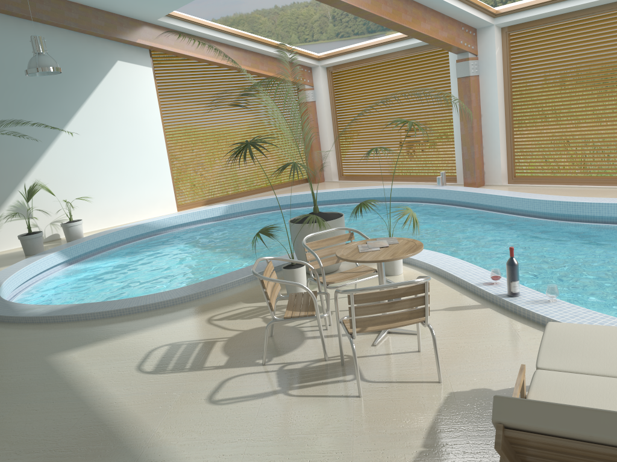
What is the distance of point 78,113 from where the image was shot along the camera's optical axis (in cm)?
1084

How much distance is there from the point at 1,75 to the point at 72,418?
338 inches

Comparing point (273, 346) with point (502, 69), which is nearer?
point (273, 346)

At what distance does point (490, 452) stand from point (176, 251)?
7599 millimetres

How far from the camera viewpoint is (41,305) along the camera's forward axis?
611cm

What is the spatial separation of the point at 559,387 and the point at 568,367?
23 centimetres

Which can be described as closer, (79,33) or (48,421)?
(48,421)

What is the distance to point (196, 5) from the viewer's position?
18.6 m

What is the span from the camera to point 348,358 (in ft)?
13.3

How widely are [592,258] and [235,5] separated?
15798mm

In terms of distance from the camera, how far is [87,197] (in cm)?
1110

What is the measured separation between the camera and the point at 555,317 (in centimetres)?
410

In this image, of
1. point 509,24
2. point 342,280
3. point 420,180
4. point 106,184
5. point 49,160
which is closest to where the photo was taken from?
point 342,280

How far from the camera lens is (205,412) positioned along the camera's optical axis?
352 cm

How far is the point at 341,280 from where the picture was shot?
4780 millimetres

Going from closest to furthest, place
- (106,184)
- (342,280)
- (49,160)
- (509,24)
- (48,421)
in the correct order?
(48,421)
(342,280)
(509,24)
(49,160)
(106,184)

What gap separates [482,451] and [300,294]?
206 cm

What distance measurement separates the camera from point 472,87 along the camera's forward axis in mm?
10372

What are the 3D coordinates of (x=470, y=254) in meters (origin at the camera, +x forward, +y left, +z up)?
(7.21, -2.18, -0.31)

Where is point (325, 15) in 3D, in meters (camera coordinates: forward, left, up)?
(18.57, -0.58, 7.49)

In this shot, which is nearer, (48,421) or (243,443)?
(243,443)

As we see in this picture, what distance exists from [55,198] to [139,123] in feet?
7.86

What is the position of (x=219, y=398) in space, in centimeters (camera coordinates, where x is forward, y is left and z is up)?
(368, 62, -116)
